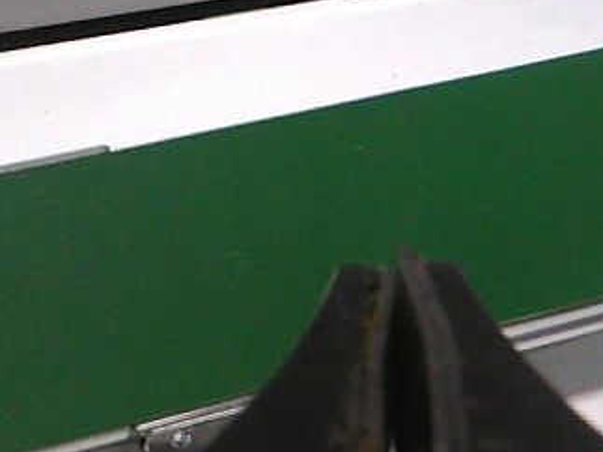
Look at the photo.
Determine the additional camera distance of point (183, 4) over point (94, 439).
(A) 268 mm
(B) 400 mm
(C) 598 mm

(A)

Please estimate how far point (183, 4) lies from point (94, 439).
(A) 1111 mm
(B) 353 mm
(C) 199 mm
(D) 627 mm

(B)

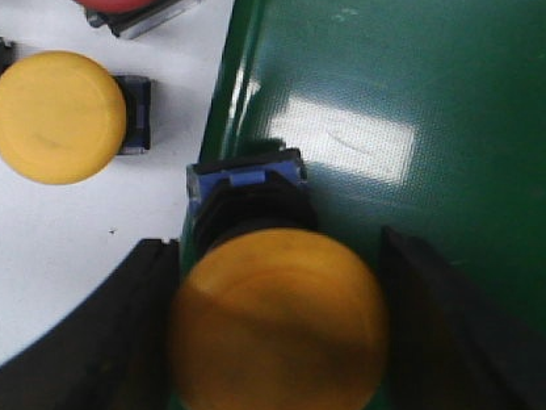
Determine the additional camera distance of point (278, 172) over point (267, 319).
(A) 99 mm
(B) 47 mm

(B)

Please estimate how far point (319, 151) lies from point (150, 348).
(A) 186 mm
(B) 116 mm

(B)

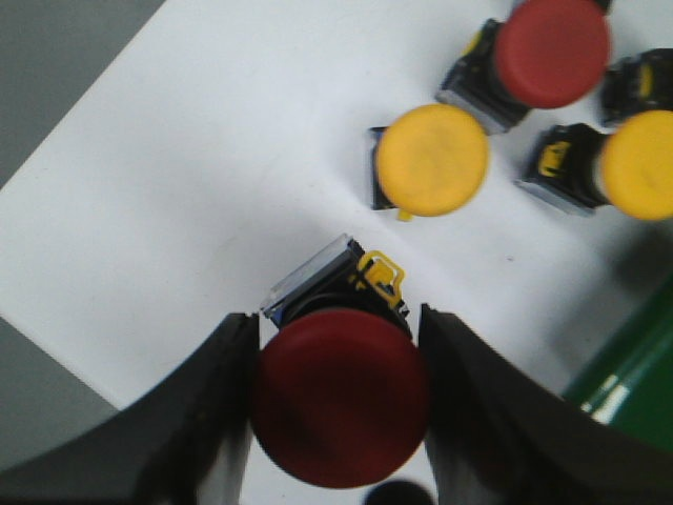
Determine the additional camera distance of point (196, 282) over point (364, 445).
(A) 145 mm
(B) 305 mm
(C) 69 mm
(D) 33 mm

(A)

Please estimate how far point (364, 445) lies from point (204, 78).
(A) 346 mm
(B) 187 mm
(C) 1185 mm
(D) 641 mm

(B)

